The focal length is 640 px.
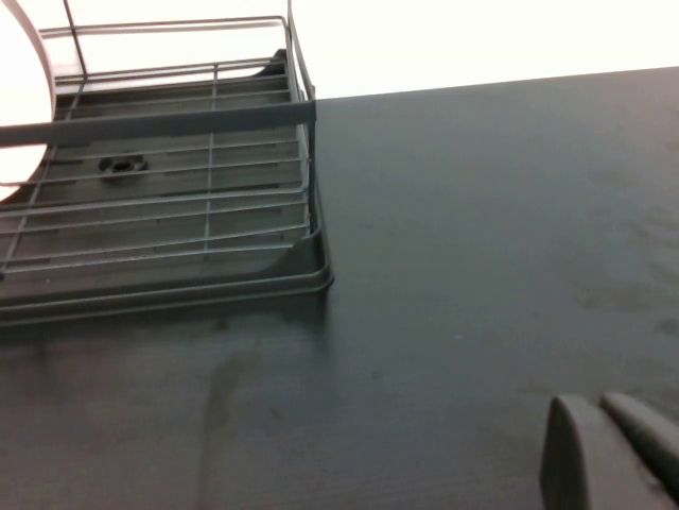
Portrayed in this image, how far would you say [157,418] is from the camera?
1.075 feet

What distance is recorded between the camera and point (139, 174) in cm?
48.3

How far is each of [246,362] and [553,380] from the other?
6.47 inches

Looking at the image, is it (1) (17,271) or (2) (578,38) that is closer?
(1) (17,271)

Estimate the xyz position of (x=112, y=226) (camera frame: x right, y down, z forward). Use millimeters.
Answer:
(-154, -29, 444)

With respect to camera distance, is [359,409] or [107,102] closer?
[359,409]

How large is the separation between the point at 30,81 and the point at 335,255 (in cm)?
24.4

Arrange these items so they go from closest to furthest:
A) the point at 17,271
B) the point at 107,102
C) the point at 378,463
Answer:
the point at 378,463
the point at 17,271
the point at 107,102

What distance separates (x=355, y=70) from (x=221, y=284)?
0.317 metres

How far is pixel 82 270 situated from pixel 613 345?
1.055ft

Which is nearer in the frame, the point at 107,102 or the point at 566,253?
the point at 566,253

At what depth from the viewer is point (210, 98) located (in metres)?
0.566

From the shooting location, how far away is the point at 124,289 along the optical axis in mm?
398

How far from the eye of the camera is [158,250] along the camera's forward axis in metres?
0.426

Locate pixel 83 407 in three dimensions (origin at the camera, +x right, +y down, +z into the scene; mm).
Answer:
(-130, 71, 333)

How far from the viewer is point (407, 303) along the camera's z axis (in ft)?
1.268

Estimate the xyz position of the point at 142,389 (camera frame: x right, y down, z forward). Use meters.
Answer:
(-0.103, 0.063, 0.341)

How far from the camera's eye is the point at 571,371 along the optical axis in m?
0.346

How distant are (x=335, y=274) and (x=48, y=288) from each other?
0.580 ft

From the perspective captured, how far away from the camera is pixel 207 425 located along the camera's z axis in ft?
1.062

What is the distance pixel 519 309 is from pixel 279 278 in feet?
0.472

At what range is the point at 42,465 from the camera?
1.009ft

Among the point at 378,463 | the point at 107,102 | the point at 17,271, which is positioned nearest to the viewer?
the point at 378,463
